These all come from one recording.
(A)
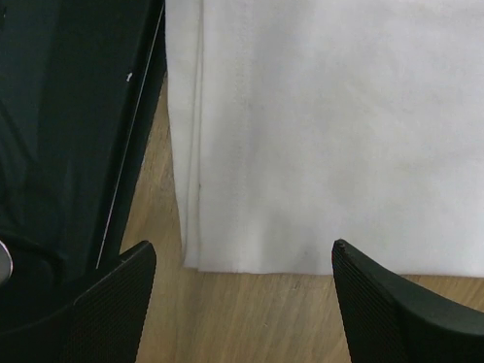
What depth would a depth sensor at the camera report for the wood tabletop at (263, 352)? In this image, the depth of the wood tabletop at (263, 352) is roughly 19.1 centimetres.
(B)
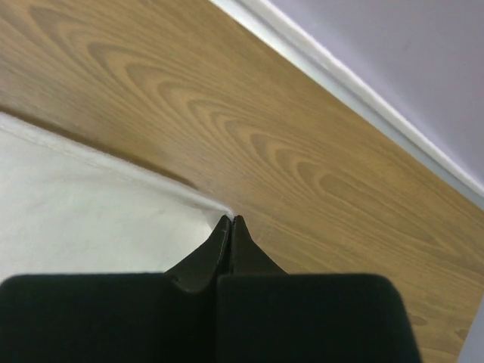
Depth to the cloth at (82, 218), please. The distance from the camera to the cloth at (82, 218) is 16.6 centimetres.
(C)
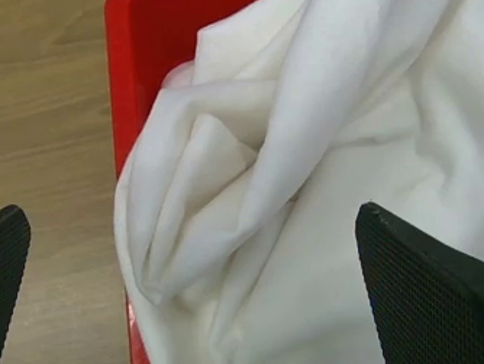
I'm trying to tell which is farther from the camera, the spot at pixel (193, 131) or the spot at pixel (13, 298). As for the spot at pixel (193, 131) and the spot at pixel (13, 298), the farther away is the spot at pixel (193, 131).
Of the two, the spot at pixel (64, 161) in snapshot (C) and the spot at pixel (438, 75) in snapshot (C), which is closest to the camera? The nearer to the camera, of the spot at pixel (64, 161) in snapshot (C) and the spot at pixel (438, 75) in snapshot (C), is the spot at pixel (438, 75) in snapshot (C).
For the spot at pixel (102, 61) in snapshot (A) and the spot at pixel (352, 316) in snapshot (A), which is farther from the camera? Checking the spot at pixel (102, 61) in snapshot (A) against the spot at pixel (352, 316) in snapshot (A), the farther from the camera turns out to be the spot at pixel (102, 61) in snapshot (A).
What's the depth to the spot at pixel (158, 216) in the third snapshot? Relative to the camera, the spot at pixel (158, 216) in the third snapshot sits at a depth of 18.9 centimetres.
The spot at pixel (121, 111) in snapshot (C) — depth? The spot at pixel (121, 111) in snapshot (C) lies at roughly 26.8 centimetres from the camera.
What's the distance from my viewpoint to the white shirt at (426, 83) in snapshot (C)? From the lens, the white shirt at (426, 83) in snapshot (C) is about 21.6 centimetres away.
